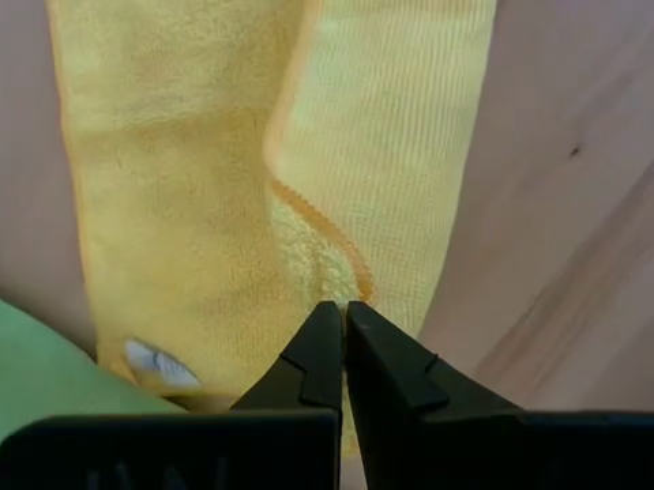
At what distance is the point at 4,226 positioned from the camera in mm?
232

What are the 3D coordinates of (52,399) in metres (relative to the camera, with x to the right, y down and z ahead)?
(-0.144, 0.081, 0.220)

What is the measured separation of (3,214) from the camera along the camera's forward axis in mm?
231

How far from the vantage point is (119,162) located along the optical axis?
215 millimetres

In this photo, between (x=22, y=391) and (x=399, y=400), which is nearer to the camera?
(x=399, y=400)

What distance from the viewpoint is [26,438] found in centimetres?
3.3

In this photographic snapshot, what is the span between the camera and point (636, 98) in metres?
0.210

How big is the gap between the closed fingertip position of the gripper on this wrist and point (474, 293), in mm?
133

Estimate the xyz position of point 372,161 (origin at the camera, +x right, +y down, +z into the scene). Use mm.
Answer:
(15, -28, 149)

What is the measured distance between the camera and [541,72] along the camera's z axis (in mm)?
211

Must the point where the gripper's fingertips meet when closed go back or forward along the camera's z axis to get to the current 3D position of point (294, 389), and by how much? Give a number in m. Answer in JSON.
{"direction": "back", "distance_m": 0.046}

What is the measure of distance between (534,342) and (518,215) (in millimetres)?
63

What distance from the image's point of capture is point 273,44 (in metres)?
0.203

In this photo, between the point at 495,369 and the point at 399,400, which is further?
the point at 495,369

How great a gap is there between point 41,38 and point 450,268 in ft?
0.796

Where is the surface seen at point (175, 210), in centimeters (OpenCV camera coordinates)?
(-7.6, -1.7, 21.5)

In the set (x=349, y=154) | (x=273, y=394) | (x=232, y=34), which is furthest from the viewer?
(x=232, y=34)

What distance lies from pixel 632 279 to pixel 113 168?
25.9cm

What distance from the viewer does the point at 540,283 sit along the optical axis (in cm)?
22.0

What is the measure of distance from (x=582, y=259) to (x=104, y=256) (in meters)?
0.238

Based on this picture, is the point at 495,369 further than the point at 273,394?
Yes

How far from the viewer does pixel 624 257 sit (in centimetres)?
21.7

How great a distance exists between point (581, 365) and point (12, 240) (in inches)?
12.02

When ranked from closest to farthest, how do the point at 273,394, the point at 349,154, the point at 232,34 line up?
the point at 273,394, the point at 349,154, the point at 232,34

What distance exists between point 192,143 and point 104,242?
0.070m

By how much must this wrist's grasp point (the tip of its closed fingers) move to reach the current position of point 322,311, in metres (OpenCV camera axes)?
(-0.004, -0.005, -0.010)

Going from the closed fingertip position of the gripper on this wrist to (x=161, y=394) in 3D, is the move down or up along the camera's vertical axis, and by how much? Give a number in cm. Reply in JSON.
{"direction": "down", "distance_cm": 5.7}
